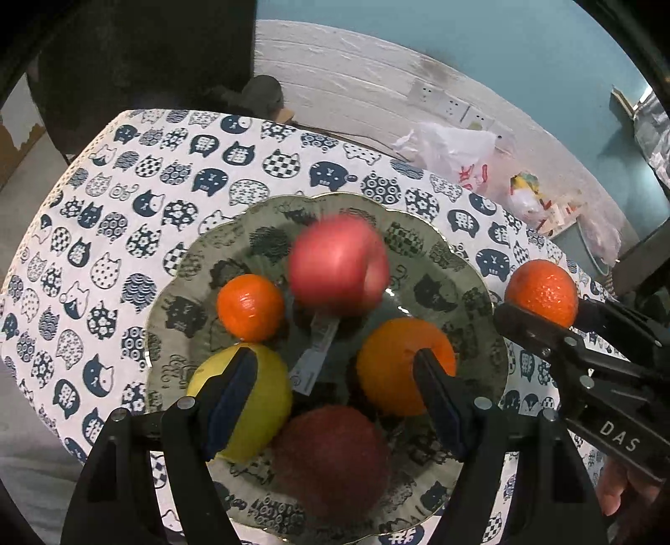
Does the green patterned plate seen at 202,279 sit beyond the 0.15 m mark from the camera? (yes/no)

yes

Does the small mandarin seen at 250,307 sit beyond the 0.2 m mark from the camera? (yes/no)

no

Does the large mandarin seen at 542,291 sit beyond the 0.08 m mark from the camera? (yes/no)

yes

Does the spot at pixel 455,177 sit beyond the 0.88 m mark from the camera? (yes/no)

no

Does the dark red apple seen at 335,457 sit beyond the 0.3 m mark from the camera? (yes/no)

no

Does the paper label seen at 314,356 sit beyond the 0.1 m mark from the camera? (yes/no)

yes

